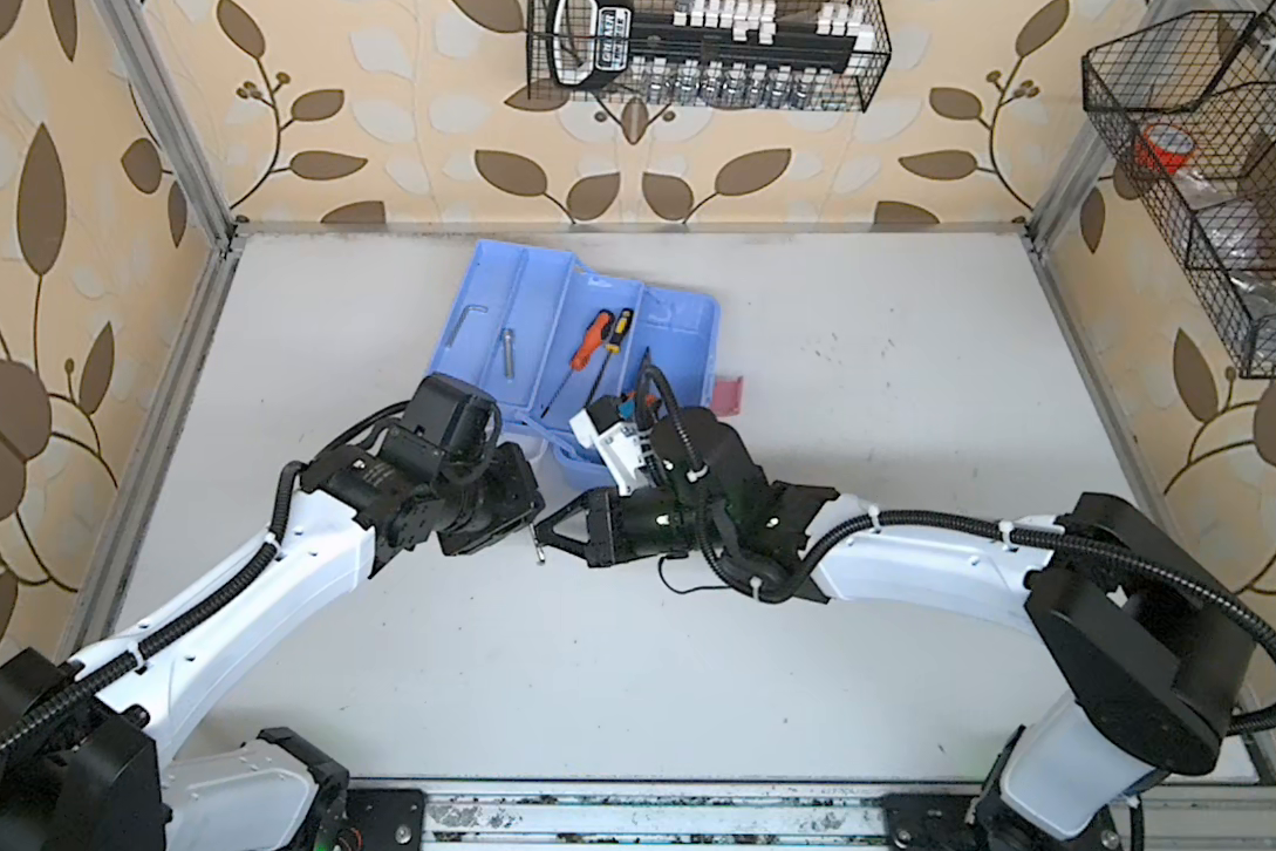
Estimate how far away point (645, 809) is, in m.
0.775
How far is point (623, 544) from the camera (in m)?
0.741
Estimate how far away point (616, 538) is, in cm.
73.1
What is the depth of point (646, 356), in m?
1.074
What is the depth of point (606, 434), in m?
0.774
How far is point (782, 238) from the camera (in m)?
1.223
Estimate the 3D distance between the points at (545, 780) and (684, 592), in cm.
23.4
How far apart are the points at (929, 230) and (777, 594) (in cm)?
80.8
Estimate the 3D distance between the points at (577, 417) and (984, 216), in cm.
79.1
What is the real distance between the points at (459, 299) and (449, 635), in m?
0.364
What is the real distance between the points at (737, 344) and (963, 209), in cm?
42.2
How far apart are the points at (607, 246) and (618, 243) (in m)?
0.016
